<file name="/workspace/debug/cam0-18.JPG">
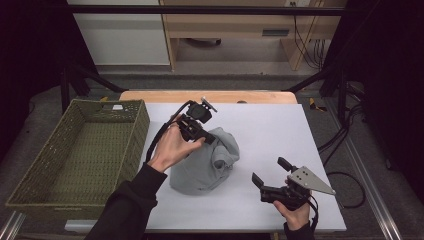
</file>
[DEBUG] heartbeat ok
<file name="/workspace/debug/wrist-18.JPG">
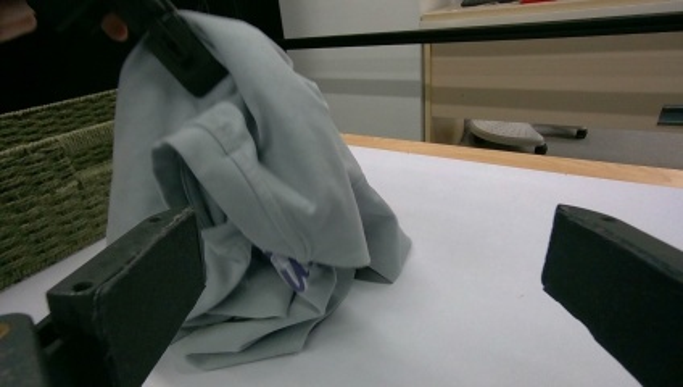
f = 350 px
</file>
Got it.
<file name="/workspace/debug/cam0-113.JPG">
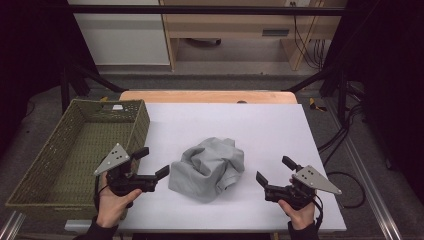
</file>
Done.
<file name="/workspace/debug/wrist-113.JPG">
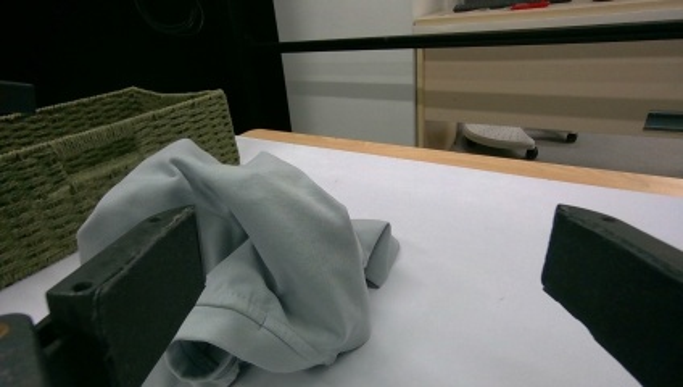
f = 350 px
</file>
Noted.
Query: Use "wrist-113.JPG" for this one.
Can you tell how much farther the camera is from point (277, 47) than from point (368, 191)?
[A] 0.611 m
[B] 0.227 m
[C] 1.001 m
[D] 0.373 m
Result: C
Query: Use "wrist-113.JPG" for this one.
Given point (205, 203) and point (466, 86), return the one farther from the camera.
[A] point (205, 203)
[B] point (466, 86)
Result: B
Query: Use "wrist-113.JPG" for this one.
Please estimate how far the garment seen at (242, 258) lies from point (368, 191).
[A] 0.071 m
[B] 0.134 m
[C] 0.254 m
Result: C
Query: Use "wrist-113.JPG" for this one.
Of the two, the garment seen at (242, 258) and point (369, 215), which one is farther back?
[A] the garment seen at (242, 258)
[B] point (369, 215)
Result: B
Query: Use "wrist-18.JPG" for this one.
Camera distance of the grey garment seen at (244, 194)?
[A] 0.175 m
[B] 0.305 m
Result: A
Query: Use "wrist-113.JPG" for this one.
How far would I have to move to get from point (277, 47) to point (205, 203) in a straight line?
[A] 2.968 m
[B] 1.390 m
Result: B
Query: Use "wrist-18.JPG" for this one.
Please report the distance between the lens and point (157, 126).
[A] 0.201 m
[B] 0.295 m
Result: A
